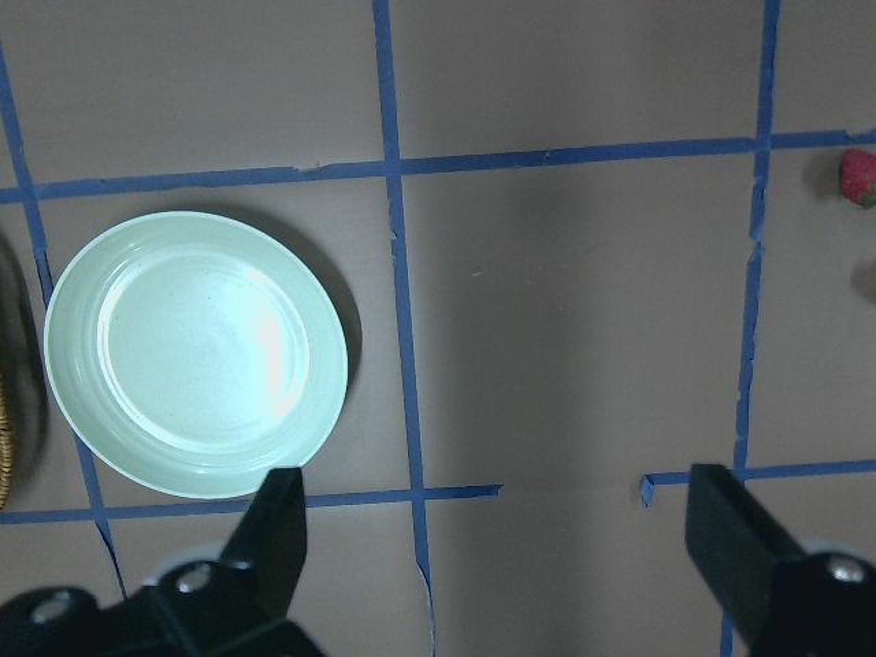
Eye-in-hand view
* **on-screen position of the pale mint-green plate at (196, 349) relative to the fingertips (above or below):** above
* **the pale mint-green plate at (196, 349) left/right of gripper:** left
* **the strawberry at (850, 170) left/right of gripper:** right
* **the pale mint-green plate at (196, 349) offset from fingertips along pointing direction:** 27 cm
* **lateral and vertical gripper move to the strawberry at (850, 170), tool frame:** 23 cm right, 8 cm up
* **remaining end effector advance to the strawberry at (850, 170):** 27 cm
